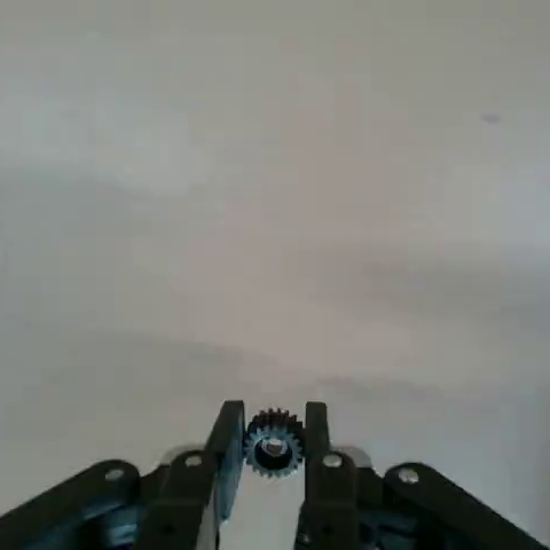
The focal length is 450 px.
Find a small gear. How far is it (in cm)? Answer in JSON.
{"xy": [273, 435], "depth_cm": 15.3}
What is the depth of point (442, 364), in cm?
21.9
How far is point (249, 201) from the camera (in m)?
0.211
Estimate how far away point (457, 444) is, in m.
0.225
